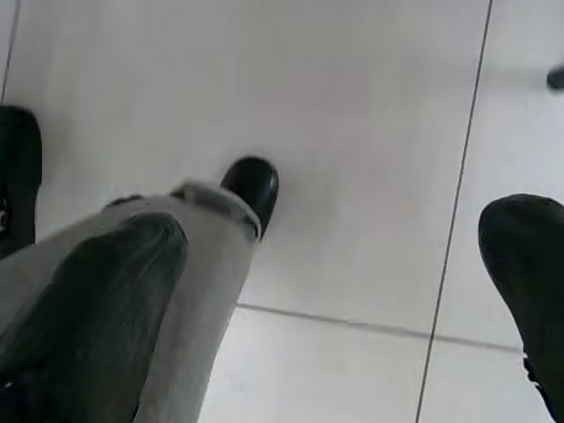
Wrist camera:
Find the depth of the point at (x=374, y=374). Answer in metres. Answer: 0.615
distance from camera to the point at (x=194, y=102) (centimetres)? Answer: 58.0
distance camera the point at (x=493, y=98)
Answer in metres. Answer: 0.567
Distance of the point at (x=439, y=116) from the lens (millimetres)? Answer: 571
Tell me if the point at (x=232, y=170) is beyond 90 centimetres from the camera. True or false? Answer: False
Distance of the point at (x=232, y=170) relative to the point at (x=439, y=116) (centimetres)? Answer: 24.8
